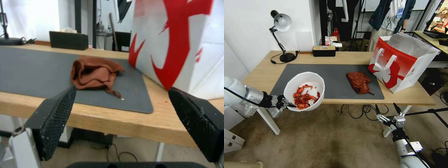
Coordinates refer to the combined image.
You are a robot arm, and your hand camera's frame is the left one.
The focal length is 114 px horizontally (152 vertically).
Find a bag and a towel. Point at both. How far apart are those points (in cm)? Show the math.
Bag: at (177, 46), depth ≈ 29.0 cm
Towel: at (93, 75), depth ≈ 30.4 cm
Offset in the image plane ≈ 22.4 cm
Depth offset = 30.4 - 29.0 = 1.4 cm
Distance = sqrt(offset in the image plane^2 + depth offset^2) = sqrt(22.4^2 + 1.4^2) = 22.4 cm
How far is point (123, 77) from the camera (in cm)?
37.4
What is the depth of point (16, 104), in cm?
21.8
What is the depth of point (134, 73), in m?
0.418
